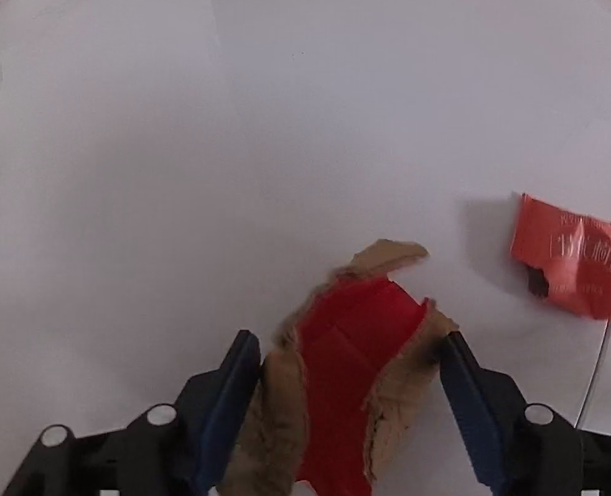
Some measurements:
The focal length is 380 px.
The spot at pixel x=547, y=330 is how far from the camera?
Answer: Approx. 13.3 cm
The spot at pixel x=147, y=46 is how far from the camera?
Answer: Approx. 20.7 cm
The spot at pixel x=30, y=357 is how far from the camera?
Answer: Approx. 13.8 cm
